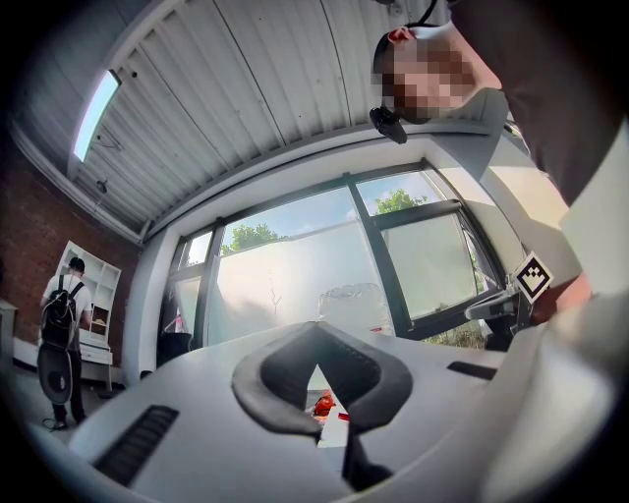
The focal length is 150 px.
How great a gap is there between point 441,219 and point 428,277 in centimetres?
54.1

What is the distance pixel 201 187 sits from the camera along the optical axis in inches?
61.07

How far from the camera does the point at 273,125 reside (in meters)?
1.151

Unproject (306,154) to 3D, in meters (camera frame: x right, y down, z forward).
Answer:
(-0.069, -0.939, 1.300)

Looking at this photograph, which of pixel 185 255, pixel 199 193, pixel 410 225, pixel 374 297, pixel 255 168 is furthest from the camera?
pixel 185 255

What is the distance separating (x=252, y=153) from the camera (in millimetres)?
1371

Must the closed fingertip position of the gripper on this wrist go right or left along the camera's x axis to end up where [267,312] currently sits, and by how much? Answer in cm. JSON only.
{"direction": "left", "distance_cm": 36.5}

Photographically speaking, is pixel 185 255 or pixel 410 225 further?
pixel 185 255

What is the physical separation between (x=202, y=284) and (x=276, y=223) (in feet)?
3.347

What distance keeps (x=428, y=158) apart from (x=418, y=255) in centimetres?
112.5

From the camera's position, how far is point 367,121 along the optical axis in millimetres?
1179

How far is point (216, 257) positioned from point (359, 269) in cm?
150.1

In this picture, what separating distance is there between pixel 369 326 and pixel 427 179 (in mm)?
1677

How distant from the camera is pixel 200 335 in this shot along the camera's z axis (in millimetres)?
1082

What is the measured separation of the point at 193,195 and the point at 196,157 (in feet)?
1.680

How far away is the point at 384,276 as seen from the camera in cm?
90.0

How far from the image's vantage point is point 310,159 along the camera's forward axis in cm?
127.8

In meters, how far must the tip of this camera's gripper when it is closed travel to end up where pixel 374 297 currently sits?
0.382

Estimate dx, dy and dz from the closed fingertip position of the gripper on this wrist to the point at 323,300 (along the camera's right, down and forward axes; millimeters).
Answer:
(28, 115, 376)

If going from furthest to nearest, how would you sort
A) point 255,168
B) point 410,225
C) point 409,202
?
1. point 255,168
2. point 409,202
3. point 410,225

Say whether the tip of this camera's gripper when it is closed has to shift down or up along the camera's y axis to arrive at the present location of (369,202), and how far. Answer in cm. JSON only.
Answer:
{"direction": "up", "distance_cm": 50.2}

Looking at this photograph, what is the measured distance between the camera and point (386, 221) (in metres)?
1.085

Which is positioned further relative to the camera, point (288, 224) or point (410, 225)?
point (288, 224)

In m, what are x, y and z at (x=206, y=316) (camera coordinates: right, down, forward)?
(-1.039, 0.650, 1.196)

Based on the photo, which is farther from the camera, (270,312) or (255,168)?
(255,168)

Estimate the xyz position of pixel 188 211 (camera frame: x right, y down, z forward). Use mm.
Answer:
(-1682, -524, 1614)

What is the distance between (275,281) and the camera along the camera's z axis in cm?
119.3
